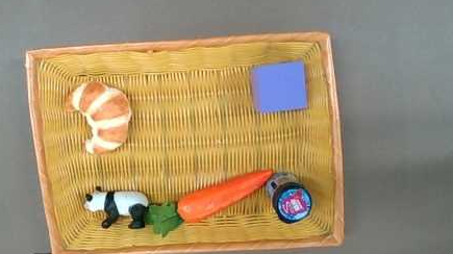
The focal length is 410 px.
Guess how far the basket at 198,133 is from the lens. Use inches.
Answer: 23.0 in
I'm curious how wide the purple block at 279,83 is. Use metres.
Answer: 0.068 m
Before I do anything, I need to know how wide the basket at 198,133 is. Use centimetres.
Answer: 27.8 cm
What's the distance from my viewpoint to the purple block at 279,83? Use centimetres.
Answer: 51.8 cm
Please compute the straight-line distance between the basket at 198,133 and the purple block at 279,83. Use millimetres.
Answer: 140 mm
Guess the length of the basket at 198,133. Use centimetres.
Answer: 39.5 cm
